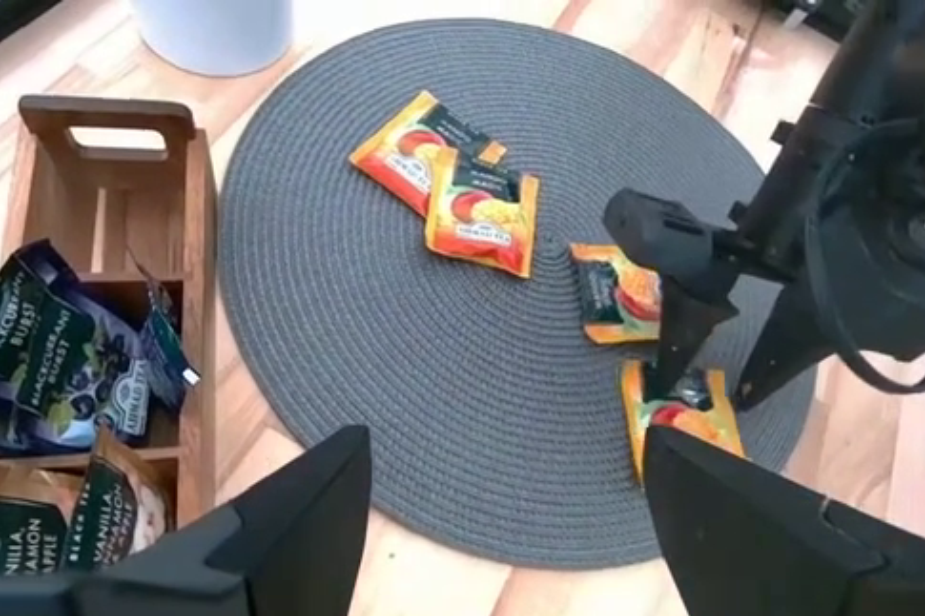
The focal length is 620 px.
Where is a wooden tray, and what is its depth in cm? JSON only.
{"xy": [113, 201], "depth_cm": 30.4}
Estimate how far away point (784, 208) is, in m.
0.271
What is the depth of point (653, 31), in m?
0.483
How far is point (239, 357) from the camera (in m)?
0.304
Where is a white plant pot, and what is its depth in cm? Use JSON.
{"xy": [218, 37], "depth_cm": 34.6}
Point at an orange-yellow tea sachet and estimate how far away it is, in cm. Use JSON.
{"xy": [481, 199], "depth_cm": 36.3}
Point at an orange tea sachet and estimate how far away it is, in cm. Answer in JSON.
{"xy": [693, 409], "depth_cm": 33.5}
